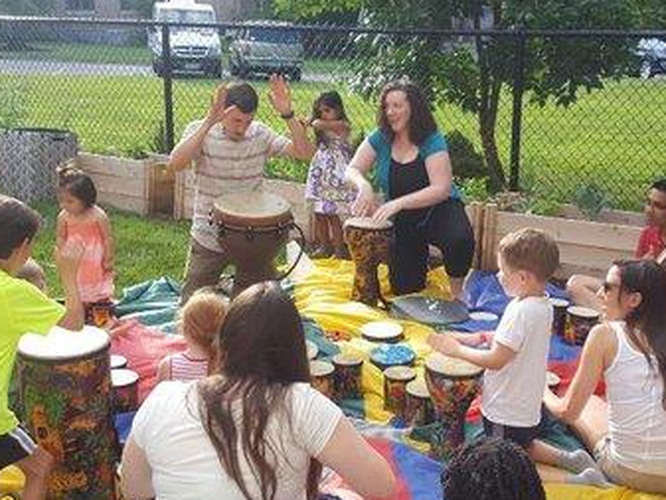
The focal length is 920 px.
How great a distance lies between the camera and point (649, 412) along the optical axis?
3.48 meters

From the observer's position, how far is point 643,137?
522 inches

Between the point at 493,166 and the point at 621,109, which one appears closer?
the point at 493,166

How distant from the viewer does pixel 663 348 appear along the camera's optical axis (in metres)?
3.40

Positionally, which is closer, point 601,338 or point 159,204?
point 601,338

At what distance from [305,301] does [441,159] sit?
126cm

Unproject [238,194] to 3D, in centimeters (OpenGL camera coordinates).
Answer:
(-55, 33, -551)

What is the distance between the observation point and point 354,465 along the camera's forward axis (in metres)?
2.49

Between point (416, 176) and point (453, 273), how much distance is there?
683mm

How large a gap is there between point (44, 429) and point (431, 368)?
1.59m

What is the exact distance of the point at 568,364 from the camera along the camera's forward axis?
497 cm

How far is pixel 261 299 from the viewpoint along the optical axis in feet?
8.09

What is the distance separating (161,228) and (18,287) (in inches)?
181

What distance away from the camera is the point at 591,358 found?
3.55 meters

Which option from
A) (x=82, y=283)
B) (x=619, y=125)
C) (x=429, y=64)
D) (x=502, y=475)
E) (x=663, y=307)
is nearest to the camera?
(x=502, y=475)

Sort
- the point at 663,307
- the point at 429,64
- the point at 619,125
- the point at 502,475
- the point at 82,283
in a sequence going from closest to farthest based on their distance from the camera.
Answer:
the point at 502,475, the point at 663,307, the point at 82,283, the point at 429,64, the point at 619,125

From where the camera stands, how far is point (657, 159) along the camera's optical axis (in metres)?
11.6

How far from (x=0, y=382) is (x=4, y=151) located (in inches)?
232

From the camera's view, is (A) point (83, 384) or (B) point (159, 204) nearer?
(A) point (83, 384)

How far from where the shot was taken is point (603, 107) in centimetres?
1645

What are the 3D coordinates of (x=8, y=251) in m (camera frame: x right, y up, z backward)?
(-1.12, -0.01, -3.33)

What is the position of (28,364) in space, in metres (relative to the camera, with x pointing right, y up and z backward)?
(-1.11, -0.42, -3.52)

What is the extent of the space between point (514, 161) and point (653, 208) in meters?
2.33
